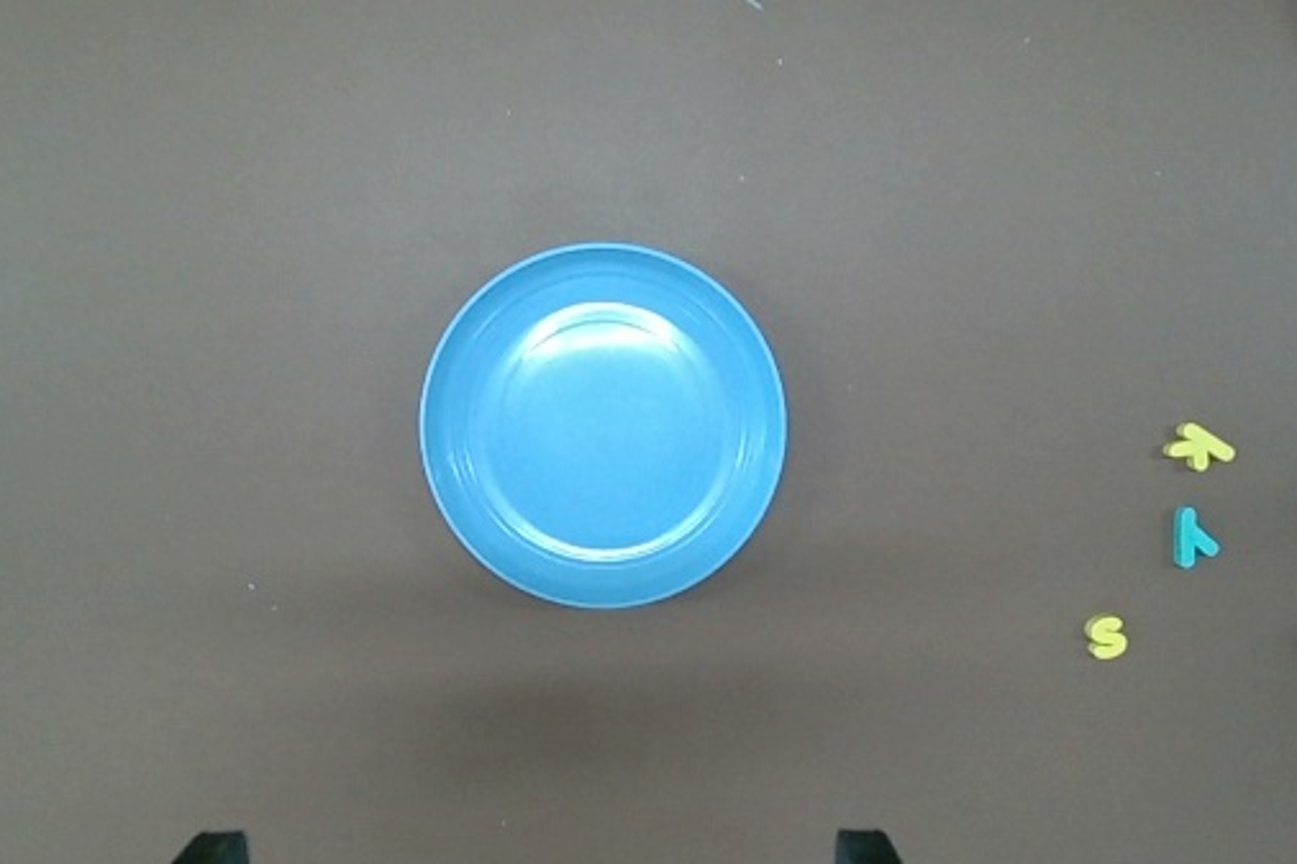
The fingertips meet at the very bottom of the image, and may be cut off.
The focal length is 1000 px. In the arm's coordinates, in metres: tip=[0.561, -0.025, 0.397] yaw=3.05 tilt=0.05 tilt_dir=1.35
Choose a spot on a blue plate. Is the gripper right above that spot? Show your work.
Blue plate: pixel (603, 421)
Where the gripper would land: (594, 489)
Error right in the picture ≈ 0.006 m
Error up in the picture ≈ 0.038 m
Picture right, in the arm's axes = (cos(yaw), sin(yaw)) = (cos(3.05), sin(3.05)) = (-0.996, 0.091)
Picture up, in the arm's axes = (-sin(yaw), cos(yaw)) = (-0.091, -0.996)
Move = error right × picture right + error up × picture up = 0.006 × (-0.996, 0.091) + 0.038 × (-0.091, -0.996) = (-0.009, -0.037) m
New position = tip + move = (0.561, -0.025) + (-0.009, -0.037) = (0.552, -0.062) m
Distance to move = √((-0.009)² + (-0.037)²) = 0.038 m
Lined up (within 0.02 m)? 0.038 ≥ 0.02, so no
